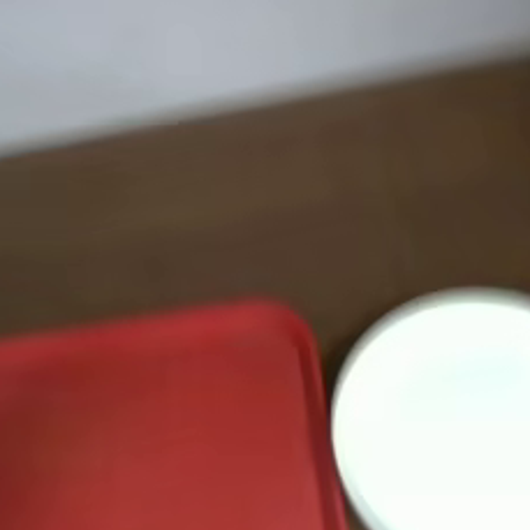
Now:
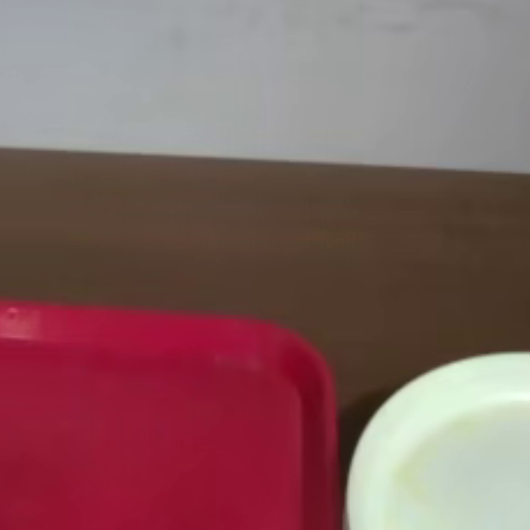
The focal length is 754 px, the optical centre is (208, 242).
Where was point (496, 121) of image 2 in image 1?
[417, 35]
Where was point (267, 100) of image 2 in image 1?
[224, 65]
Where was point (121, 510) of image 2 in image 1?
[207, 466]
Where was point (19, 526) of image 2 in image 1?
[152, 491]
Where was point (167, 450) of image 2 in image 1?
[223, 417]
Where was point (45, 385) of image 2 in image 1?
[133, 385]
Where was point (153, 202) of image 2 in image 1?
[158, 185]
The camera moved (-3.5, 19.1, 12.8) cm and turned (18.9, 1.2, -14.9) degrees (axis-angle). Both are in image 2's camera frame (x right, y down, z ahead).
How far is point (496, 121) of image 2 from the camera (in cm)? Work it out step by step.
Match in image 1: (417, 35)
Lens distortion: small
With the camera's turn undone = (417, 35) rotated by (-18.9, -1.2, 14.9) degrees = (409, 343)
Disparity in y = 343 − 121 = 222 px
Pixels from centre = 343 − 242 = 101 px
Depth = (focal length × move down − pixels from centre × move ahead) / disparity = (754 × 19.1 − 101 × 12.8) / 222 = (14401.4 − 1292.8) / 222 = 13108.6 / 222 = 59.0 cm
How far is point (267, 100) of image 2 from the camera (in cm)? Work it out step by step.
Match in image 1: (224, 65)
Lens distortion: small
With the camera's turn undone = (224, 65) rotated by (-18.9, -1.2, 14.9) degrees = (220, 322)
Disparity in y = 322 − 100 = 222 px
Pixels from centre = 322 − 242 = 80 px
Depth = (focal length × move down − pixels from centre × move ahead) / disparity = (754 × 19.1 − 80 × 12.8) / 222 = (14401.4 − 1024) / 222 = 13377.4 / 222 = 60.3 cm
